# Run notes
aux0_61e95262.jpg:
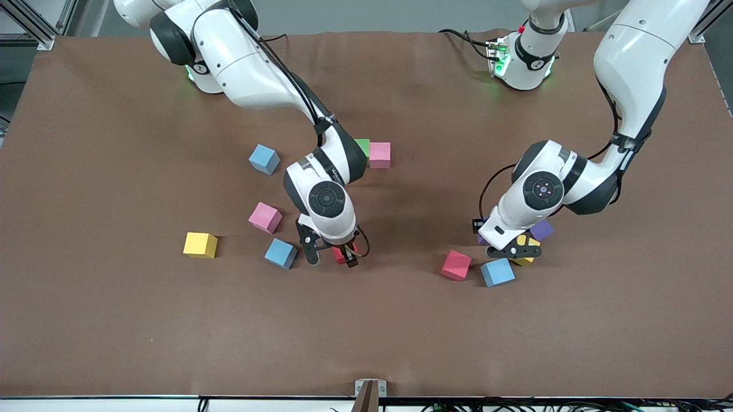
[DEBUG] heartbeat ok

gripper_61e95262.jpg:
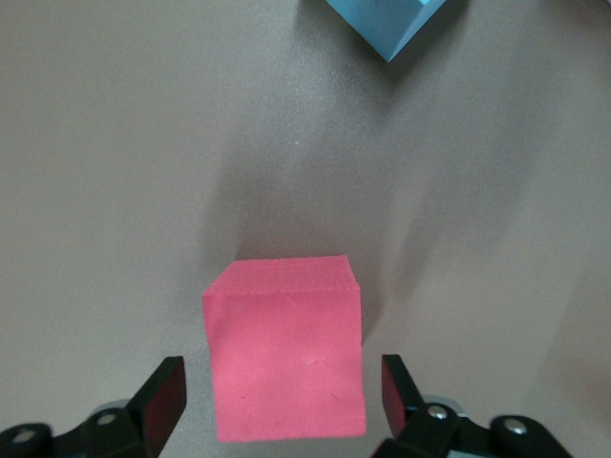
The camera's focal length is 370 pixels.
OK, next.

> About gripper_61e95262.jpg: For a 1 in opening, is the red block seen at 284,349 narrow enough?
No.
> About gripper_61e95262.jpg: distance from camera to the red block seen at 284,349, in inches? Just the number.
5
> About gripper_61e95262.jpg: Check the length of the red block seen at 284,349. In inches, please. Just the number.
3
